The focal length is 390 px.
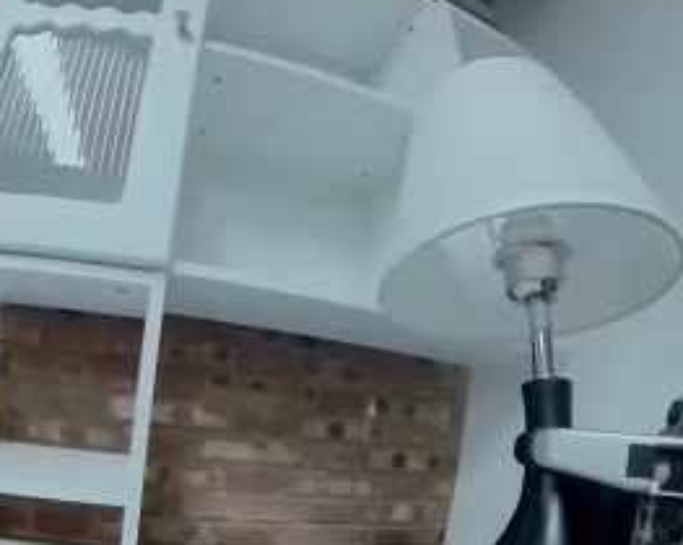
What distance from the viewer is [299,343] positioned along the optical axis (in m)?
0.78

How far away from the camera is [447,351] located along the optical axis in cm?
75.9

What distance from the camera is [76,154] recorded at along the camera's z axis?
0.37m

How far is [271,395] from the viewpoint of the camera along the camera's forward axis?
2.367ft

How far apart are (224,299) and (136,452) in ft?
0.78

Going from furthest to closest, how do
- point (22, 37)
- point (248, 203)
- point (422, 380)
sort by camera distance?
point (422, 380) → point (248, 203) → point (22, 37)

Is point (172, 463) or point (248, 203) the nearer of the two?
point (172, 463)

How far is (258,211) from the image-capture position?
72.6cm

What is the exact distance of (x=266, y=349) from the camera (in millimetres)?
739

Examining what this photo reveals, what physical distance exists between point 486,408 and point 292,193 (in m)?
0.58

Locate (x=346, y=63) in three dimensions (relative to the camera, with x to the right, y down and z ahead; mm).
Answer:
(33, -464, 907)

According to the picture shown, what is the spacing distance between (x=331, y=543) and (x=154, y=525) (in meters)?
0.38

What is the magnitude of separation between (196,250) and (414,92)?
49.3 centimetres

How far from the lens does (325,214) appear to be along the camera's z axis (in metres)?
0.80

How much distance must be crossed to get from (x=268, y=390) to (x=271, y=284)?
0.34 metres

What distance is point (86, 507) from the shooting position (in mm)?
489

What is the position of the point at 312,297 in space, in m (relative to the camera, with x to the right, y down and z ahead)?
(-0.033, 0.028, 0.476)

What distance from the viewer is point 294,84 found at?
0.58m

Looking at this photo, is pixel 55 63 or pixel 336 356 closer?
pixel 55 63

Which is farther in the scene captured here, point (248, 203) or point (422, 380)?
point (422, 380)

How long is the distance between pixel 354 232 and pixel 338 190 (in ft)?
0.29

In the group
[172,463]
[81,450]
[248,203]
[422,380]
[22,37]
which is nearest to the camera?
[22,37]

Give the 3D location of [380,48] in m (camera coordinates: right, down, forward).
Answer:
(0.104, -0.475, 0.867)
